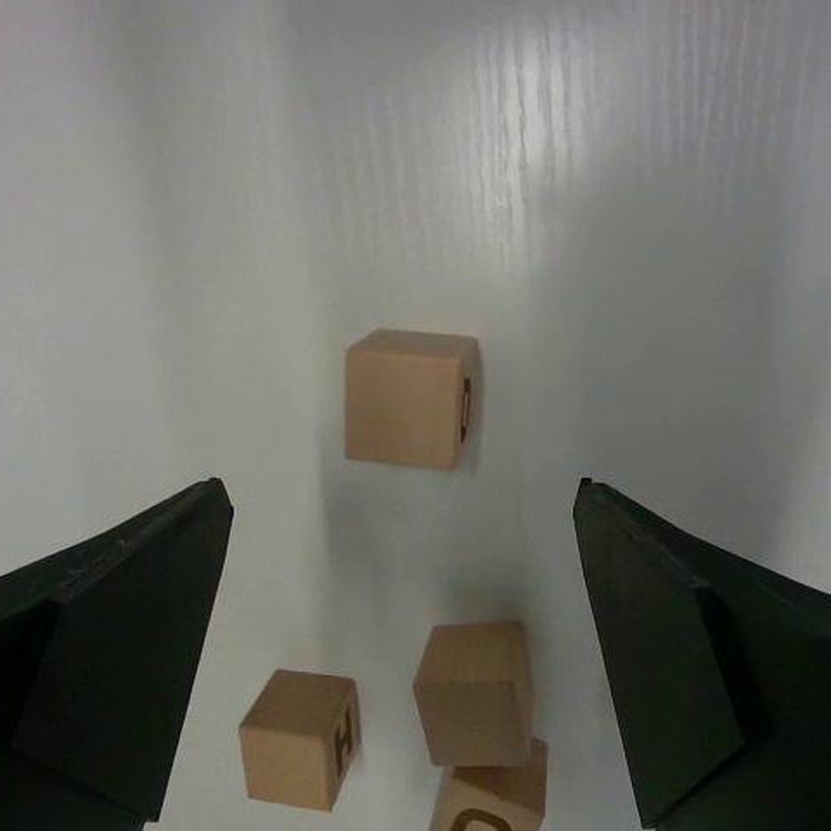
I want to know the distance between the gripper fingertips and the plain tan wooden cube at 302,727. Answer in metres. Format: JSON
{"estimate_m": 0.107}
